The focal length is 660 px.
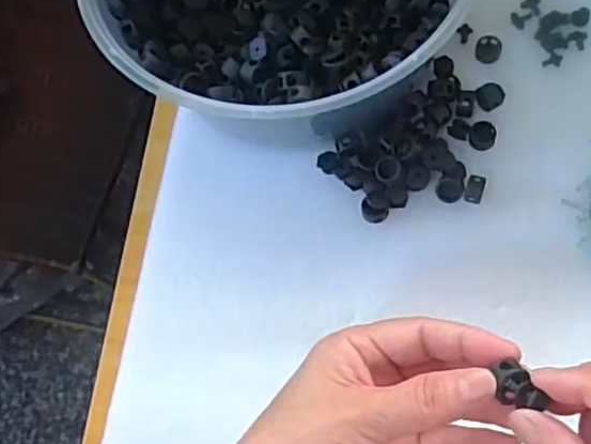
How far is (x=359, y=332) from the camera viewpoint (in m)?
0.309

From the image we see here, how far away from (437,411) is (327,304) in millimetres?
156

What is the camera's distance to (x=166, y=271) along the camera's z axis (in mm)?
439

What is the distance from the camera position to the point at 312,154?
44.5 centimetres

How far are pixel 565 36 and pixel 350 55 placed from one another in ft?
0.551

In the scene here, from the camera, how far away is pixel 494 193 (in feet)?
1.382

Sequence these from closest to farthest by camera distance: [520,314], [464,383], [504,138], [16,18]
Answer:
1. [464,383]
2. [520,314]
3. [504,138]
4. [16,18]

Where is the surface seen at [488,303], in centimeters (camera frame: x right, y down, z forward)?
(12.0, 5.0, 39.9)

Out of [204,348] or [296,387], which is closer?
[296,387]

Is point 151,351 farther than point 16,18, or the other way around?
point 16,18

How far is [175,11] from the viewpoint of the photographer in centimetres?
46.0

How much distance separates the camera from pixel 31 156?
2.469 ft

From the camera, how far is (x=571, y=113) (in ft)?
1.420

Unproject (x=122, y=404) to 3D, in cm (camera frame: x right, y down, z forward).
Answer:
(-10.4, 11.2, 41.2)

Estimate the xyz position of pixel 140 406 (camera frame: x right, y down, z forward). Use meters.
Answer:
(-0.093, 0.112, 0.410)

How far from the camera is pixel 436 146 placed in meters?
0.425

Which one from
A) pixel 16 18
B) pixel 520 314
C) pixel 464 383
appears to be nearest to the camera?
pixel 464 383

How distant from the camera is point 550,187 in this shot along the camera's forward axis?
0.418 meters

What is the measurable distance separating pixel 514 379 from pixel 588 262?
0.158 m

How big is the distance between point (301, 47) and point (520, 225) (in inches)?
6.93

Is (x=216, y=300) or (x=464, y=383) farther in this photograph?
(x=216, y=300)

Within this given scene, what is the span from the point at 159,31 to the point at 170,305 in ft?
0.575

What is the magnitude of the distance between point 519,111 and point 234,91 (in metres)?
0.191
